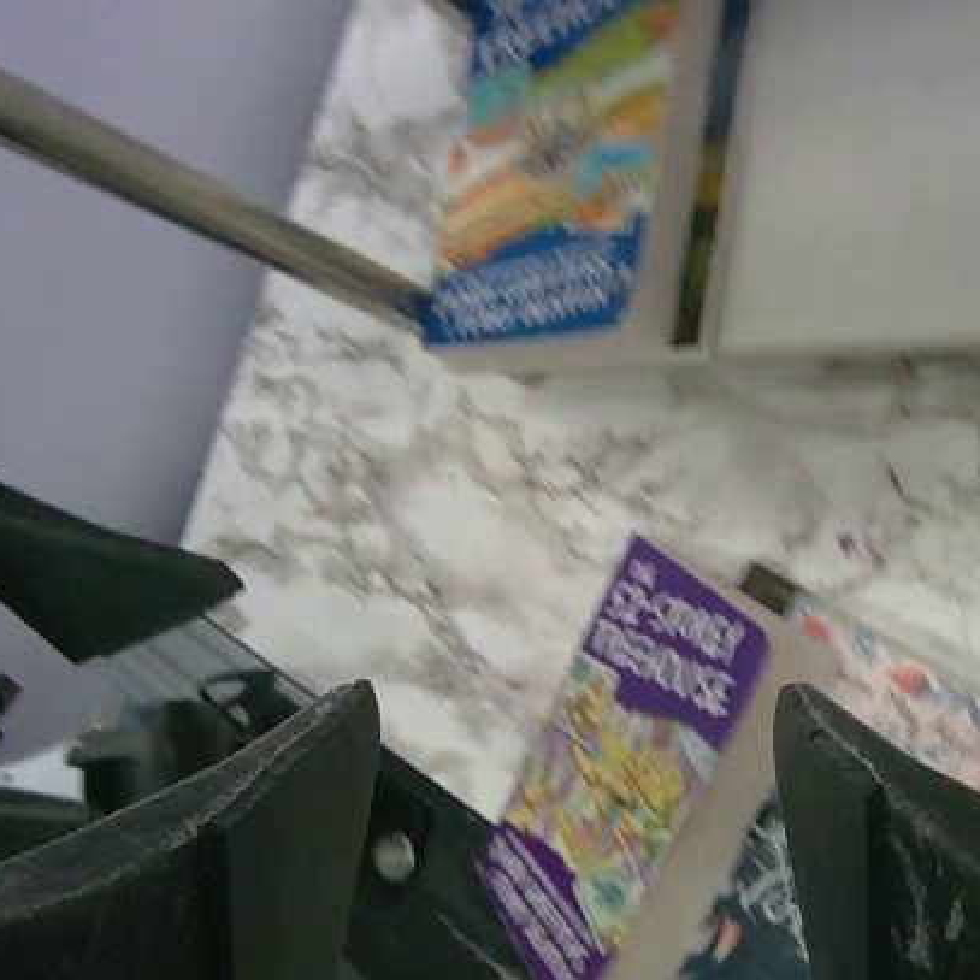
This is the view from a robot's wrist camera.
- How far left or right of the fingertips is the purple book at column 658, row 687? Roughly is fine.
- Right: 0.03 meters.
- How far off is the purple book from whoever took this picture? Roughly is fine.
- 0.42 meters.
